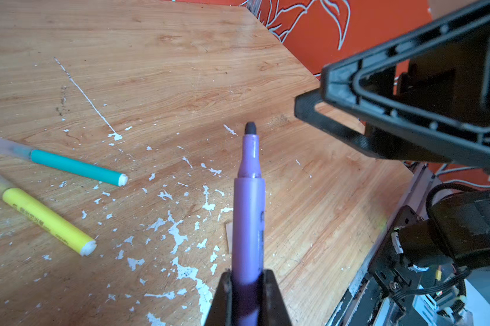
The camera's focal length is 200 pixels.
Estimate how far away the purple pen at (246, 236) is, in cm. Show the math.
Actual size ≈ 1.3 cm
Edges: (232, 236), (263, 237)
Apparent size = sqrt((263 - 232)^2 + (237 - 236)^2) = 31 px
Distance = focal length * actual size / apparent size = 200 * 1.3 / 31 = 8.4 cm
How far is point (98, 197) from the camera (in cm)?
23.1
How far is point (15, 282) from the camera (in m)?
0.17
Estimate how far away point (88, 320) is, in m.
0.18
